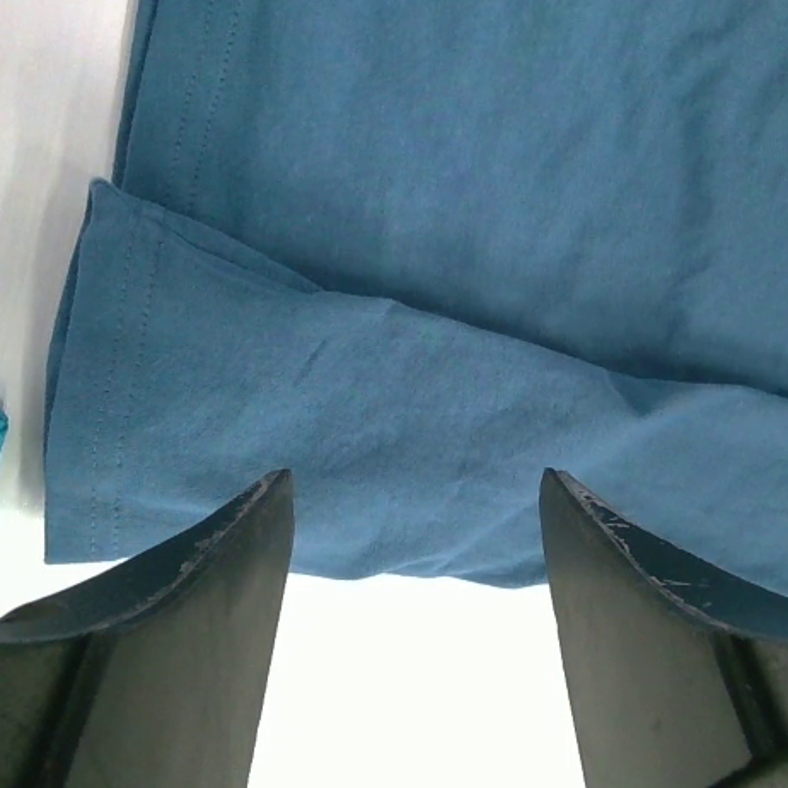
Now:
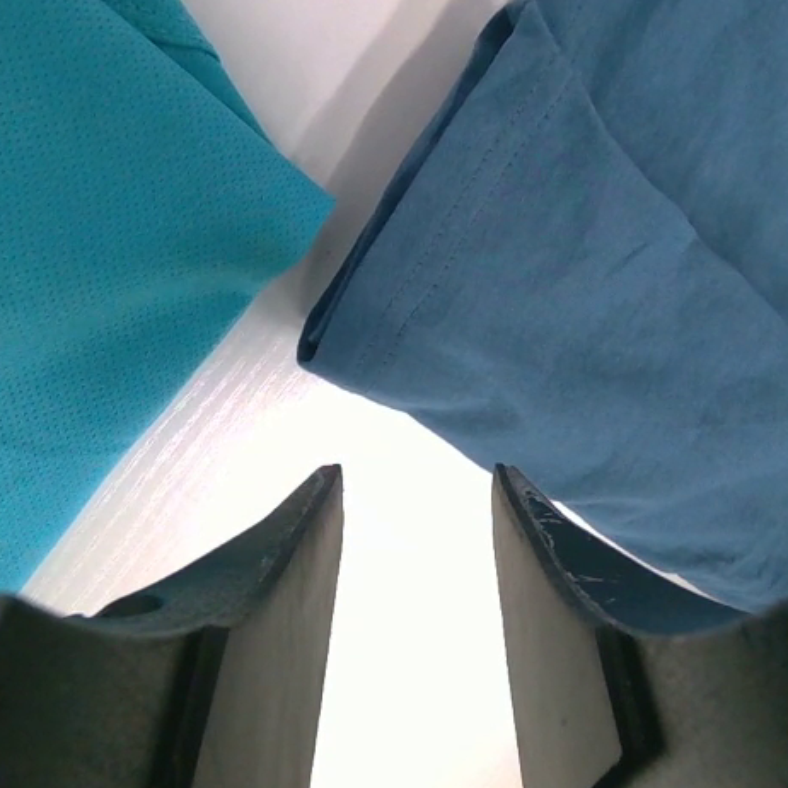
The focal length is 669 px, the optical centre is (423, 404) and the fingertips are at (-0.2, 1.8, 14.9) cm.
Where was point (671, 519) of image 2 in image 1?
[488, 550]
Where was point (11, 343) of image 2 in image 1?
out of view
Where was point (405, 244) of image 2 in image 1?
[74, 442]
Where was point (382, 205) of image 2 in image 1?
[44, 412]
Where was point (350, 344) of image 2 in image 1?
[73, 534]
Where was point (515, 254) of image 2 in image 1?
[186, 408]
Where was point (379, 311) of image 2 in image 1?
[87, 497]
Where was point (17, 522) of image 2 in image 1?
out of view
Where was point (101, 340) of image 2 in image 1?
out of view
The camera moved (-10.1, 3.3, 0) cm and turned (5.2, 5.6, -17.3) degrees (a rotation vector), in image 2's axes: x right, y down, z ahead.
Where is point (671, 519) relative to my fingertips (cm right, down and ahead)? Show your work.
In image 1: (488, 550)
Lens distortion: small
With the camera's turn undone = (488, 550) rotated by (-5.2, -5.6, 17.3) degrees = (368, 617)
Disparity in x = 368 - 671 = -303 px
Pixels from centre = 368 - 423 = -55 px
Depth = (focal length * move right - pixels from centre * move ahead) / disparity = (669 * (-10.1) - (-55) * 0) / (-303) = (-6756.9 - 0) / (-303) = -6756.9 / (-303) = 22.3 cm
Right of the camera = (x - centre x) * depth / focal length = (671 - 423) * 22.3 / 669 = 8.3 cm
Down from the camera = (y - centre y) * depth / focal length = (519 - 404) * 22.3 / 669 = 3.8 cm
Offset = (right, down, depth) - fingertips = (8.3, 3.8, 22.3) - (-0.2, 1.8, 14.9) = (8.5, 2.0, 7.4) cm
Would closing now pinch that exact spot? no
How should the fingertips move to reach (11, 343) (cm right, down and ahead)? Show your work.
In image 1: out of view, so can't triangulate
Estimated depth ≈ 14.0 cm
Right of the camera = (x - centre x) * depth / focal length = (11 - 423) * 14.0 / 669 = -8.6 cm
Down from the camera = (y - centre y) * depth / focal length = (343 - 404) * 14.0 / 669 = -1.3 cm
Offset = (right, down, depth) - fingertips = (-8.6, -1.3, 14.0) - (-0.2, 1.8, 14.9) = (-8.4, -3.1, -0.9) cm
Would closing now pinch that exact spot? no
